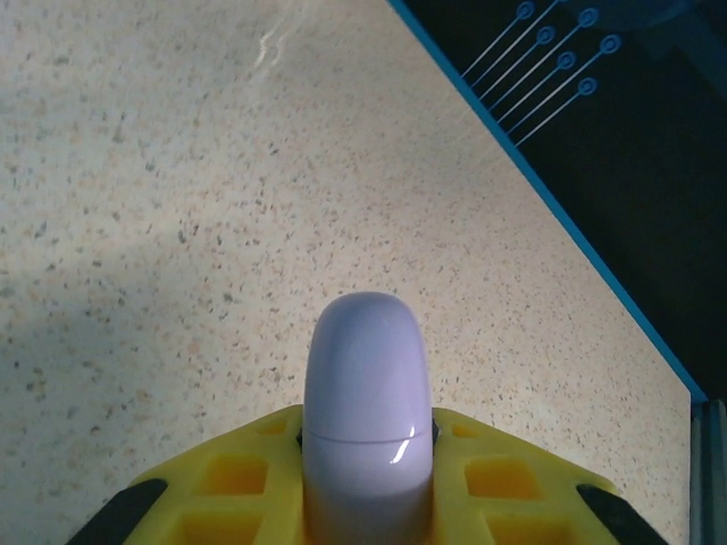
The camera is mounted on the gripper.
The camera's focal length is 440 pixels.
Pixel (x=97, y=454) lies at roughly 12.8 cm from the camera.
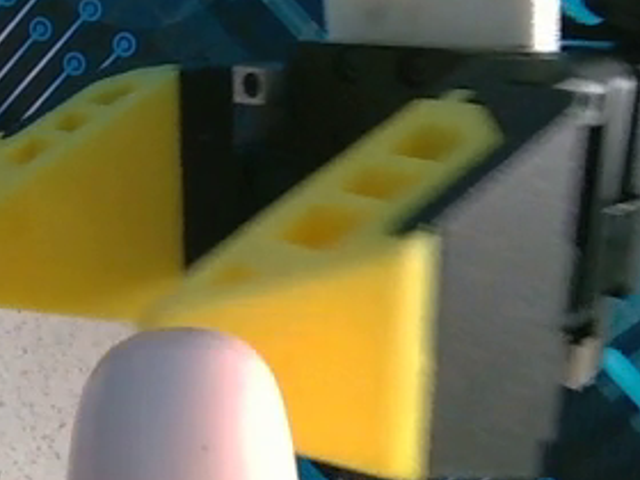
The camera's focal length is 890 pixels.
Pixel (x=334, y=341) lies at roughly 11.4 cm from the camera.
